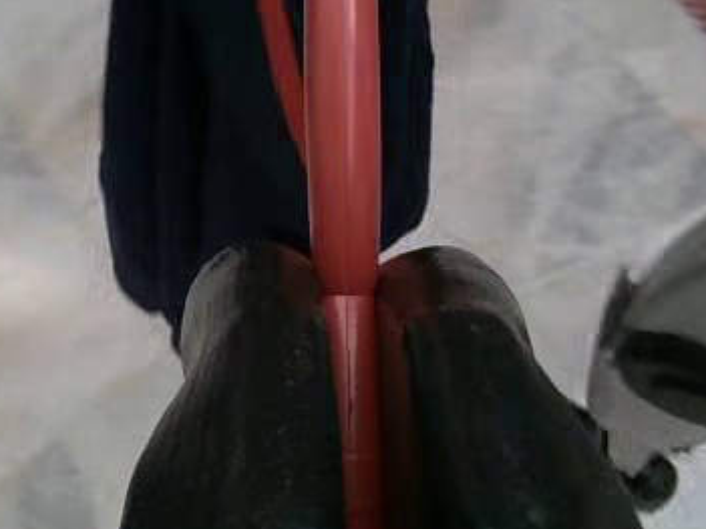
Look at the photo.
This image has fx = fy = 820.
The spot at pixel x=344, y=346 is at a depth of 3.5 inches.
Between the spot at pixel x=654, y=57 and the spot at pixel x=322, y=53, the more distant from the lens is the spot at pixel x=654, y=57.
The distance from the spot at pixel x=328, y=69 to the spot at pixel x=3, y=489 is 31.1 inches.
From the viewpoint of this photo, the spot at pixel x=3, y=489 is 30.3 inches away.
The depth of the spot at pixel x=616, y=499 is 2.5 inches.
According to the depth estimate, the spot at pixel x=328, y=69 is 3.6 inches from the camera.
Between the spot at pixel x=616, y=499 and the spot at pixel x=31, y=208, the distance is 35.2 inches.
